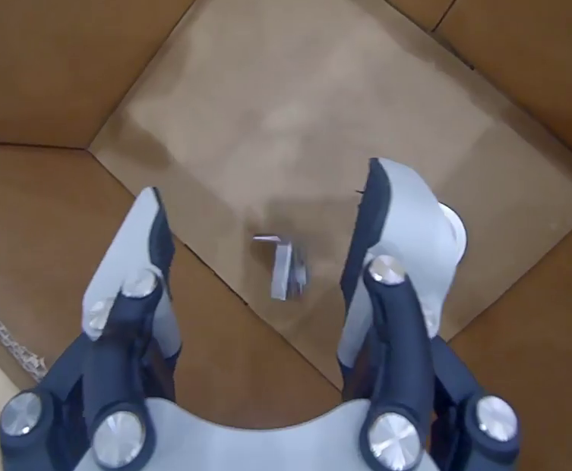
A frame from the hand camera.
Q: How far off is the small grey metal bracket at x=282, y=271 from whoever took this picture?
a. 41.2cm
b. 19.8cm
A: b. 19.8cm
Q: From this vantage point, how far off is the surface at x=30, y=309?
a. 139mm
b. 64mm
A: a. 139mm
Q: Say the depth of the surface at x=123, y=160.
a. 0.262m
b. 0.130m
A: a. 0.262m
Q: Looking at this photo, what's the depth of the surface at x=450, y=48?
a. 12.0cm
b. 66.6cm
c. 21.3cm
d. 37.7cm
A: c. 21.3cm
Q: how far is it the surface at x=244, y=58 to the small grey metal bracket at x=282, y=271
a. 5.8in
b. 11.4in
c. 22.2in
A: a. 5.8in
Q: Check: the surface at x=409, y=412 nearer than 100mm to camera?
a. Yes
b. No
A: a. Yes
